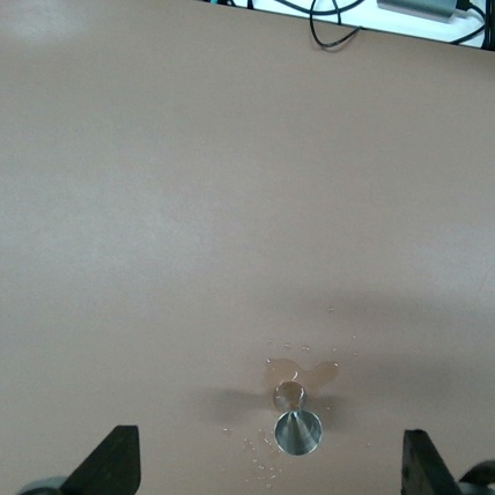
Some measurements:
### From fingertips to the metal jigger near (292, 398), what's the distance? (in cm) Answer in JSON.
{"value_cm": 40.6}

